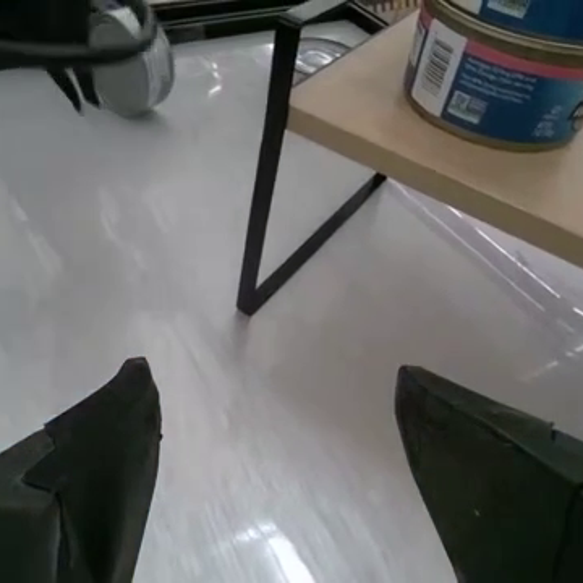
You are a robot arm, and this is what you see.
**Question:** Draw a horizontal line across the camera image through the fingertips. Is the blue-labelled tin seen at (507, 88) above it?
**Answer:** yes

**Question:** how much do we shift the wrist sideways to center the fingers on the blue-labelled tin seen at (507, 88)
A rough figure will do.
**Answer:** right by 94 millimeters

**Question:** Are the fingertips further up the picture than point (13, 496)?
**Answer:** yes

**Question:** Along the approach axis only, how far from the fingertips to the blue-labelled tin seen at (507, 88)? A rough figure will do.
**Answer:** 119 millimeters

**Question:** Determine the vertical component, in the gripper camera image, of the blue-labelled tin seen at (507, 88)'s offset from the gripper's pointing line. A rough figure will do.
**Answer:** up by 60 millimeters

